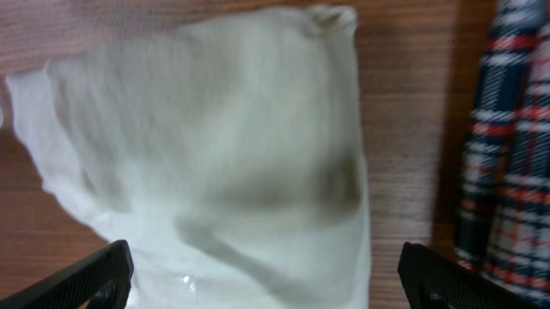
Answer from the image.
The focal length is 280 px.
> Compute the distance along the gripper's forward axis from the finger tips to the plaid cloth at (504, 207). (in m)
Approximately 0.028 meters
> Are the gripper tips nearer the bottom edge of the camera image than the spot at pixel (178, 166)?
Yes
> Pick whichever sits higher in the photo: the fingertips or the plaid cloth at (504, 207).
The plaid cloth at (504, 207)
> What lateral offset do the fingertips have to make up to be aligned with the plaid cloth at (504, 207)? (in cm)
Right 10.1 centimeters
